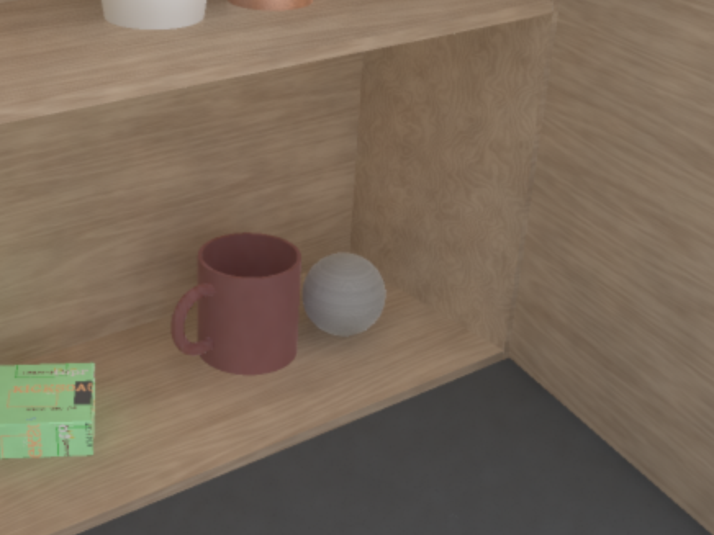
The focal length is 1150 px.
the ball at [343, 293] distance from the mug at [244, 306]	0.087 metres
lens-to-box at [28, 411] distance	0.763 metres
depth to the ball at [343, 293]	0.897 metres
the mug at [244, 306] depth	0.847 metres
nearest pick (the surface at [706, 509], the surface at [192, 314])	the surface at [706, 509]
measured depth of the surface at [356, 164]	1.019 metres
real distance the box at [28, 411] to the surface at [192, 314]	0.214 metres
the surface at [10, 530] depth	0.697 metres
